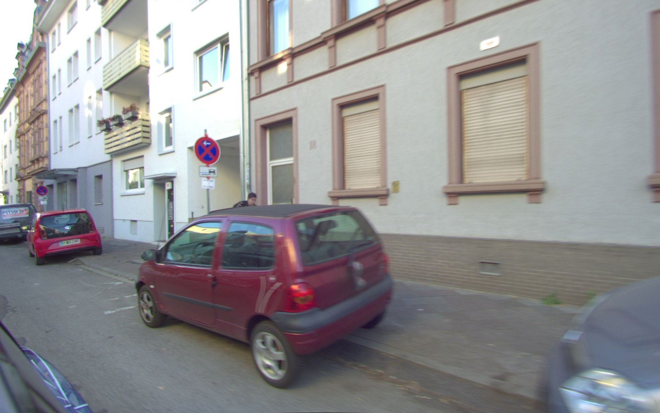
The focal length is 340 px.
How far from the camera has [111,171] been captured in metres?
15.7

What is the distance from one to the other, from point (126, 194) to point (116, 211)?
136 cm

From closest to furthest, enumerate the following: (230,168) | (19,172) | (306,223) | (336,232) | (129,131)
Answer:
(306,223) < (336,232) < (230,168) < (129,131) < (19,172)

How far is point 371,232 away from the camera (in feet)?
11.3

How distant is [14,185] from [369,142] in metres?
41.3

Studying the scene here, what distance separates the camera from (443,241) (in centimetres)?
550

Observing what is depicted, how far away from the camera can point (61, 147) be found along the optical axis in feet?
70.4

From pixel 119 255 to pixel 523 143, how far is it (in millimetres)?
10852

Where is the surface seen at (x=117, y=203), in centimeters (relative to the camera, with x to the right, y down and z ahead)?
(-927, -9, 1532)

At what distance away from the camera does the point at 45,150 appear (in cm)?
2321

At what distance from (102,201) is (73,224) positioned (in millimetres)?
7937

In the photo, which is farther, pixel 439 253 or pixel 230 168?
pixel 230 168

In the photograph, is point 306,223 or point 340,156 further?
point 340,156

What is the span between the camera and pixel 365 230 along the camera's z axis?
3397 mm

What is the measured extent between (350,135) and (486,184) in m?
2.92

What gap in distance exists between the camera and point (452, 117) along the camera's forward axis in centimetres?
556

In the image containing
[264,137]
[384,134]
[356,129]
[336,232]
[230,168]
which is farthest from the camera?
[230,168]

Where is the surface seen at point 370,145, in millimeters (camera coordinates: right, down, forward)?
(897, -1149, 6772)

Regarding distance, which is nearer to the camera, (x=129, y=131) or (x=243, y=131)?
(x=243, y=131)

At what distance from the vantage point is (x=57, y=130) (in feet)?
71.3

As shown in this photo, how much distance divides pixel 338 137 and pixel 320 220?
4314mm

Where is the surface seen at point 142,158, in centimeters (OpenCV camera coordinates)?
(-720, -180, 1356)

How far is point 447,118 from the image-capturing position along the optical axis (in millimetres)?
5579
